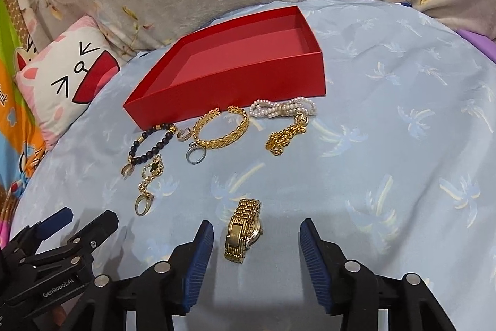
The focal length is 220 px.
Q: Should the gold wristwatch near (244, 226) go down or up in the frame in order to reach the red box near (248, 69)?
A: up
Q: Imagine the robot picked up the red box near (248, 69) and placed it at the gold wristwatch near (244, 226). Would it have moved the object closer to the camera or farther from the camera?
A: closer
